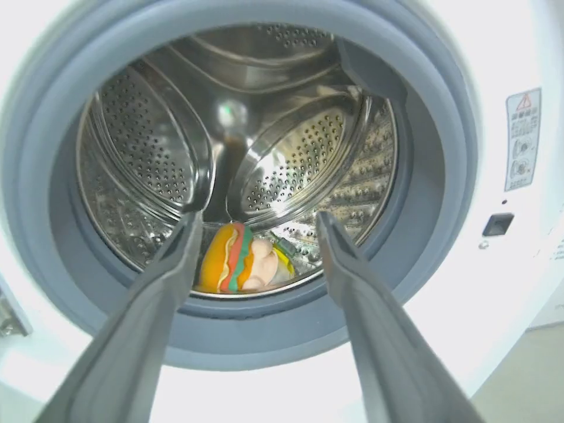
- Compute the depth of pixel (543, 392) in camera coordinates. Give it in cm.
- Roughly 61.7cm from the viewpoint.
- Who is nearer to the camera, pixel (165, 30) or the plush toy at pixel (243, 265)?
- Pixel (165, 30) is closer to the camera.
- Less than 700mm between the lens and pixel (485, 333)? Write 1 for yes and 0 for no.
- 1
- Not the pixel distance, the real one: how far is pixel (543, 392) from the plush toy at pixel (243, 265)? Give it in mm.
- It's about 709mm.
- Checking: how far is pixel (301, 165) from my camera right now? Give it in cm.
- It's 61.6cm away.
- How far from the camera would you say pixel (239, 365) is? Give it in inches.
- 11.7in or so.
